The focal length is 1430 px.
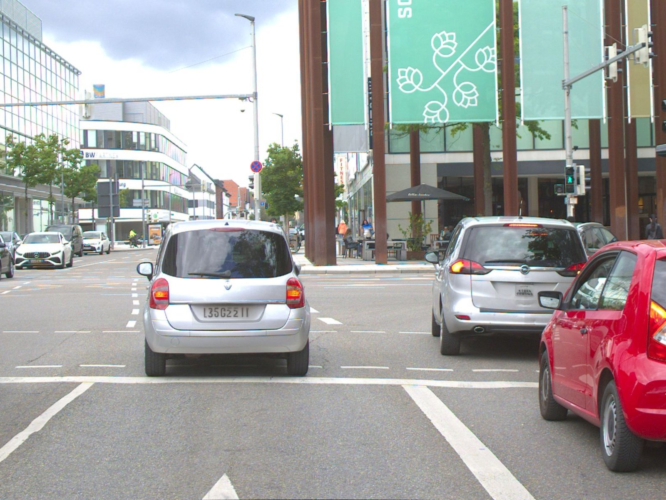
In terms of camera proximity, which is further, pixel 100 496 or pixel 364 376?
pixel 364 376

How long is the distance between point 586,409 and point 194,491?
3.16 metres

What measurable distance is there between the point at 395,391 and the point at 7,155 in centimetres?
6769

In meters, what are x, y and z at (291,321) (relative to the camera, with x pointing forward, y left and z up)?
(13.54, 0.39, -0.67)

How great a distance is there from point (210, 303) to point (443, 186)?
51.6m

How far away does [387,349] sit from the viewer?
17.9 m

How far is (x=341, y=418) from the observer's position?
37.5 feet

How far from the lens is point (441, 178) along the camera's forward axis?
6464 cm

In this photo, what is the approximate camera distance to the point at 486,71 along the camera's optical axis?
4766 centimetres

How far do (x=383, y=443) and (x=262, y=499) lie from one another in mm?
2386

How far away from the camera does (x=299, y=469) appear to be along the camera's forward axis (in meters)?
9.02

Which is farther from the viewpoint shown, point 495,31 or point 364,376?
point 495,31

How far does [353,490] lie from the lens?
8381mm

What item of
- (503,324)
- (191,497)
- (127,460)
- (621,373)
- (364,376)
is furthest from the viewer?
(503,324)

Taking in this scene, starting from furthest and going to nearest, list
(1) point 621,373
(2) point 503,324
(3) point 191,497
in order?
1. (2) point 503,324
2. (1) point 621,373
3. (3) point 191,497

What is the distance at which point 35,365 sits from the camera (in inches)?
619

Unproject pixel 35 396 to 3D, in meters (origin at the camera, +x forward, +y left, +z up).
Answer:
(12.82, 2.68, -1.31)

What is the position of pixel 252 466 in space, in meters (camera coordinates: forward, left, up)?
(9.09, 0.51, -1.37)

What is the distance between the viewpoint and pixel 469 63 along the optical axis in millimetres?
47585

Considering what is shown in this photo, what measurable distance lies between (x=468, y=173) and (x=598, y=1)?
17.8 metres

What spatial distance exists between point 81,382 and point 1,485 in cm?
557

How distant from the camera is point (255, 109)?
4784 cm

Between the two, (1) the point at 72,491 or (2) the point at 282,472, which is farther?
(2) the point at 282,472
